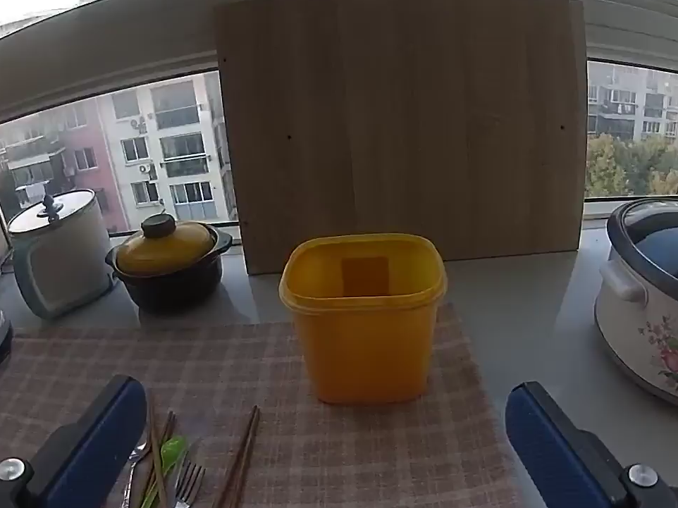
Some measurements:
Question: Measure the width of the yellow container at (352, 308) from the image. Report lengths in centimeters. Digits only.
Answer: 12.1

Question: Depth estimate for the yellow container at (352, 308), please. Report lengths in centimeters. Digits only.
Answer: 34.5

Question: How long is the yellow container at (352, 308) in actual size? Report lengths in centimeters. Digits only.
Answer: 17.0

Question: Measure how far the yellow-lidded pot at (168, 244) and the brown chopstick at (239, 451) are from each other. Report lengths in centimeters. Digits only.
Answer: 31.4

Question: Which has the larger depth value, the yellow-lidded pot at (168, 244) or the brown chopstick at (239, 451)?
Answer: yellow-lidded pot

